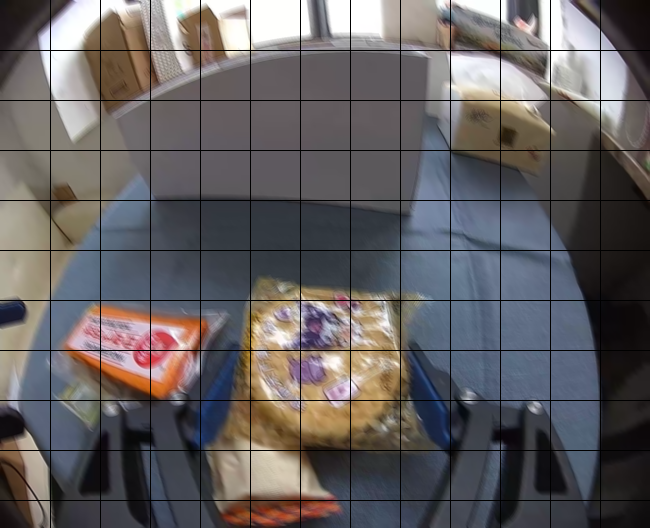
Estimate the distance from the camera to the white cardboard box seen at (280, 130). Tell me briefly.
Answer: Maybe 14.7 centimeters.
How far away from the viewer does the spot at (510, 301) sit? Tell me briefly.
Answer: It's 13.0 centimeters away.
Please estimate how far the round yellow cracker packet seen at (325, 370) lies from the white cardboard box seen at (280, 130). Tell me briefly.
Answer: Around 15.1 centimeters, point to point.
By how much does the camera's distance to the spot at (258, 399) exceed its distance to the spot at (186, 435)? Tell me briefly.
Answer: About 3.4 centimeters further away.
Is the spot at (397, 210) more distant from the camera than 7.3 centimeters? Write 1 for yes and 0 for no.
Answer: 1
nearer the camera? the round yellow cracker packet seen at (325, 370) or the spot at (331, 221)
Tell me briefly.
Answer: The round yellow cracker packet seen at (325, 370) sits closer.
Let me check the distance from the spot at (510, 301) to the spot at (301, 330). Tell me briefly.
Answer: About 13.6 centimeters.
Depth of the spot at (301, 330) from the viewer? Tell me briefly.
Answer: Somewhere near 11.1 centimeters.
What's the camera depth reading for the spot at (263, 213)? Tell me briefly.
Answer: Depth: 19.6 centimeters.
